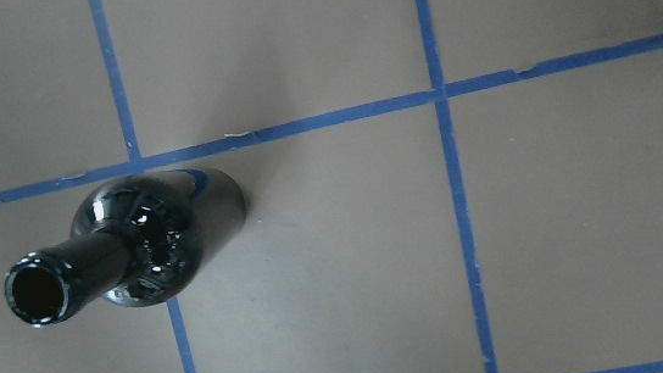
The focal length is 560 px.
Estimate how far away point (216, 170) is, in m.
0.441
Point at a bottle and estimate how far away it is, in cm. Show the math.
Pixel: (144, 233)
Opposite edges: (83, 202), (170, 296)
Size in the image = sqrt((170 - 83)^2 + (296 - 202)^2) = 128 px
Actual size: about 6.8 cm
Depth = focal length * actual size / size in the image = 560 * 6.8 / 128 = 29.8 cm
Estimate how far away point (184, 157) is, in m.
0.448
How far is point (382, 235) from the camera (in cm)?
43.8
